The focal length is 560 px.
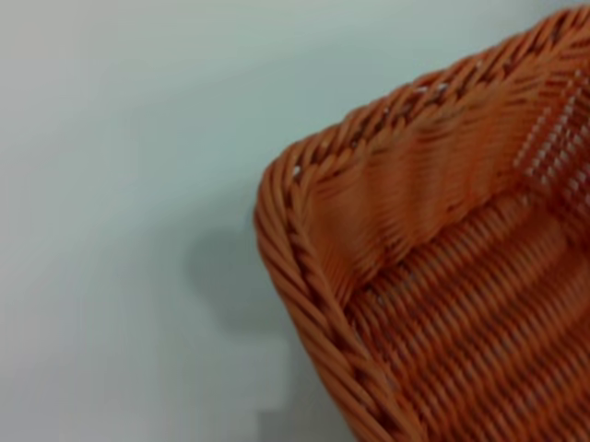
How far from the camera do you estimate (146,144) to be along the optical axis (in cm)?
34.9

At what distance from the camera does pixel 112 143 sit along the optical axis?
350 mm

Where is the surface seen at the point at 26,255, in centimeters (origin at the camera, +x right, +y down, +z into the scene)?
(-15.0, 1.8, 32.3)

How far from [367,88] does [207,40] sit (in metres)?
0.112

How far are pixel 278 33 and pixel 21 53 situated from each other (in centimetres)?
17.1

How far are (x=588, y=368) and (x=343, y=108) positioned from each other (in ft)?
0.695

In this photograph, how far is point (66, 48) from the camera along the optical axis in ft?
1.240

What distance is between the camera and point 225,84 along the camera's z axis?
366 mm

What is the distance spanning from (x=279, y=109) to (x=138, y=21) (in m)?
0.120

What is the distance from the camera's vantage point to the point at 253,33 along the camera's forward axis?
0.384 m

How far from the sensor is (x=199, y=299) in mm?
316

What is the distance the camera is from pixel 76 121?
35.6cm

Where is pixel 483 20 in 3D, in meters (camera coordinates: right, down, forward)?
(0.134, -0.140, 0.391)

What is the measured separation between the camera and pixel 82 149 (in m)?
0.348

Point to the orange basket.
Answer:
(433, 277)
